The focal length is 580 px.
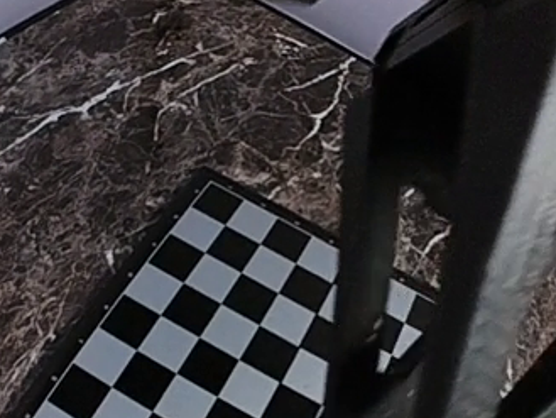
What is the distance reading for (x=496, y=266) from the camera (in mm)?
76

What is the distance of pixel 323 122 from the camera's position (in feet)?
1.91

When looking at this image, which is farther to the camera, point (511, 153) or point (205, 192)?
point (205, 192)

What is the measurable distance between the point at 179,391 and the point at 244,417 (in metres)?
0.05

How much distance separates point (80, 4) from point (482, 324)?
0.66 metres

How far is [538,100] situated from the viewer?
0.07 metres

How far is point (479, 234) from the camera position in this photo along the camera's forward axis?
0.258 feet

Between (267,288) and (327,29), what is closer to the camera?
(267,288)

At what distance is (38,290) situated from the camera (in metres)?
0.41

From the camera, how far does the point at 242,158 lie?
527mm

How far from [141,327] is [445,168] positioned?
0.30 meters

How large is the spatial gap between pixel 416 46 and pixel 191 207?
0.36 metres

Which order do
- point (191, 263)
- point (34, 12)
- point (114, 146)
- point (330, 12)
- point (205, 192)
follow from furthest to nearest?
1. point (330, 12)
2. point (34, 12)
3. point (114, 146)
4. point (205, 192)
5. point (191, 263)

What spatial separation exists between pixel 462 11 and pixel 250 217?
0.37m

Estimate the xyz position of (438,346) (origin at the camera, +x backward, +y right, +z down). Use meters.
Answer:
(-0.082, 0.024, 0.020)

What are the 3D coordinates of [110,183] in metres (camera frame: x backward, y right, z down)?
(-0.478, -0.141, -0.023)

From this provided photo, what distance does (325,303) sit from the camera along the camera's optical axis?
43.2 cm

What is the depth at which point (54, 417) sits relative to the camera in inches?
13.21

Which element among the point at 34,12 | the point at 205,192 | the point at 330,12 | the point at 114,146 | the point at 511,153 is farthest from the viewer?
the point at 330,12

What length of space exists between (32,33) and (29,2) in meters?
0.05

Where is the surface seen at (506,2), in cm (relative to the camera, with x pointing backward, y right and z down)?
(-8.4, 3.6, -3.4)

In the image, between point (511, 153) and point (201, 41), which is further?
point (201, 41)

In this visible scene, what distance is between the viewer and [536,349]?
0.47 meters
